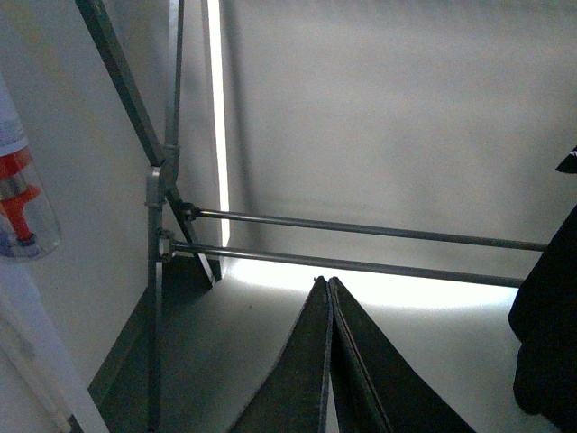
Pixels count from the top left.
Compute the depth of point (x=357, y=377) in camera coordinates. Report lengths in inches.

2.7 in.

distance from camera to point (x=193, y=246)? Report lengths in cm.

Around 98.5 cm.

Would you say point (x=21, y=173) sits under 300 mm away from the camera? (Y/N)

N.

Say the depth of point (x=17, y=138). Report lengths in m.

0.447 m, roughly.

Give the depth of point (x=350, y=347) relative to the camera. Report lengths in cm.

Approximately 7.3 cm.

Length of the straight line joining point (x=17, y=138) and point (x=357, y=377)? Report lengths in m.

~0.534 m

